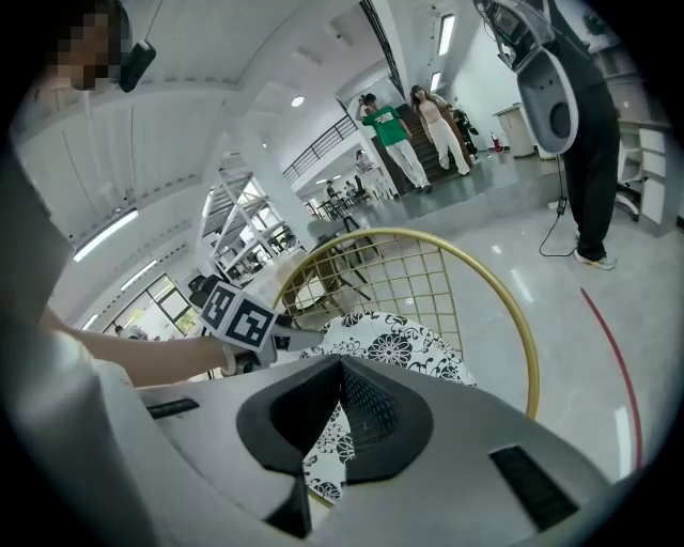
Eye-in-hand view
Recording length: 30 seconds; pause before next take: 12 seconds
Estimate the camera's range to the spot at [373, 178]. (in centimetres) Tell me briefly.

About 294 cm.

The cushion located at [390, 337] is it farther from camera than the spot at [425, 140]?

no

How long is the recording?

The recording is 30 seconds long.

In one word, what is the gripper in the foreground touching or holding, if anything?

Cushion

What's the distance to the spot at [223, 309] from the camera position in centimetres? Tell me briefly.

Estimated at 17 cm.

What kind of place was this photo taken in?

A bright, open indoor workspace

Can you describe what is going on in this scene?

A gripper is positioned in front of a gold wire chair that has a white and black floral patterned cushion on it. Beside it is another hand-held device with black and white square markers. In the background, people are walking down some steps in a bright, open room with white walls, and someone in dark trousers stands on the right.

